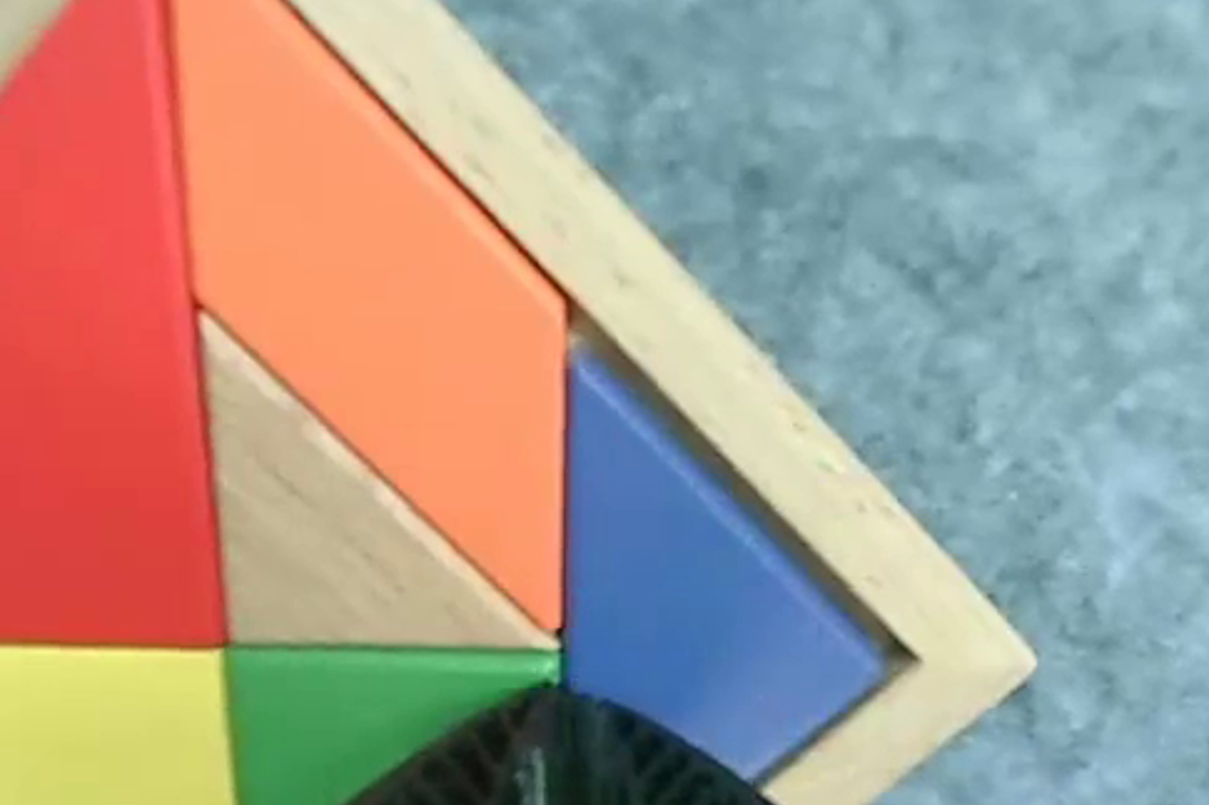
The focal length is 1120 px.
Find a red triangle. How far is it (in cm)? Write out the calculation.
Location: (16, 464)
Edge pixels: (22, 66), (22, 639)
Apparent size = 639 - 66 = 573 px
Real size: about 5.4 cm
Distance from the camera = focal length * real size / apparent size = 1120 * 5.4 / 573 = 10.6 cm
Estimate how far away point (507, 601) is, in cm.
11.5
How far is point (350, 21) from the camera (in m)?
0.094
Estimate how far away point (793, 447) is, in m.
0.107
